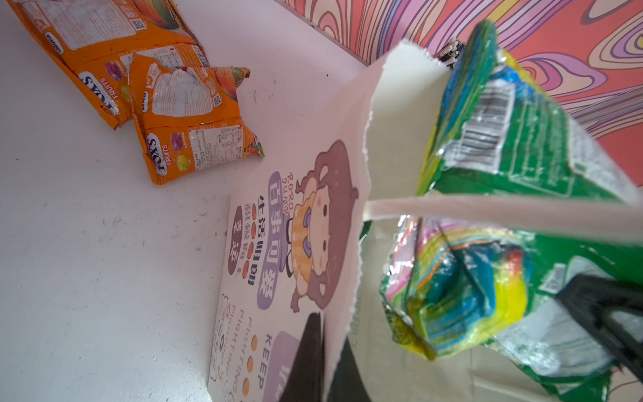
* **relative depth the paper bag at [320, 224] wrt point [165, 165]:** -0.15 m.
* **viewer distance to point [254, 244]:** 0.20 m.
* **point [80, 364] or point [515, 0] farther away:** Point [515, 0].
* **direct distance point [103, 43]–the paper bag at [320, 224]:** 0.31 m.
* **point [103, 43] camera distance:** 0.24 m.
